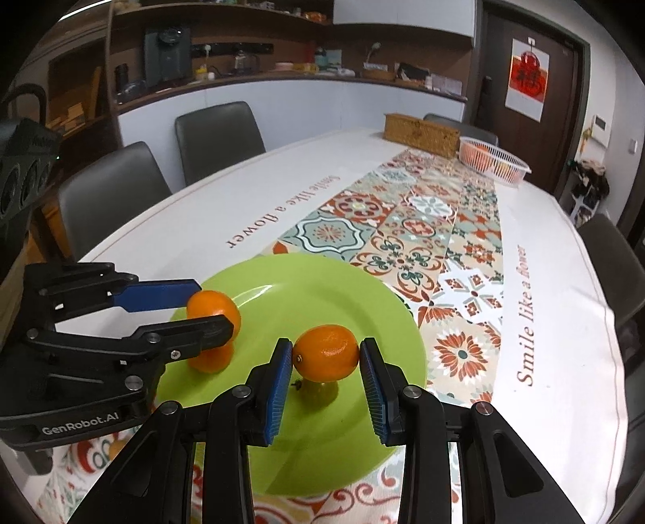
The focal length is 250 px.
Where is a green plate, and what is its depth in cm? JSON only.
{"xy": [283, 295], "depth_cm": 23.6}
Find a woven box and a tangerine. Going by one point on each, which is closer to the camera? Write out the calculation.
Woven box: pixel (406, 129), depth ~ 69.2 cm
Tangerine: pixel (325, 352), depth ~ 11.3 cm
Compare the depths: 11.3 < 69.2
Closer: tangerine
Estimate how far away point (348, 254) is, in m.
0.30
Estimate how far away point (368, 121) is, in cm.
156.0
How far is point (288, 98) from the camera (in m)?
1.11
